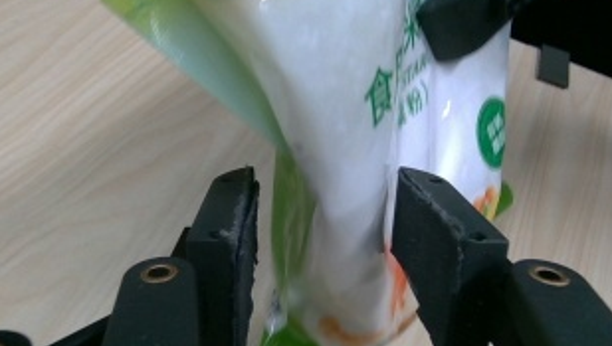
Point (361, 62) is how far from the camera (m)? approximately 0.094 metres
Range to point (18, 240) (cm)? approximately 17.2 centimetres
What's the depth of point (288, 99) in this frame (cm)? approximately 9.0 centimetres
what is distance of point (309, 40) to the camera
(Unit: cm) approximately 8.6 centimetres
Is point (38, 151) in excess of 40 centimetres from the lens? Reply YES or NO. NO
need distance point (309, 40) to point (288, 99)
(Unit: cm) approximately 1.3 centimetres
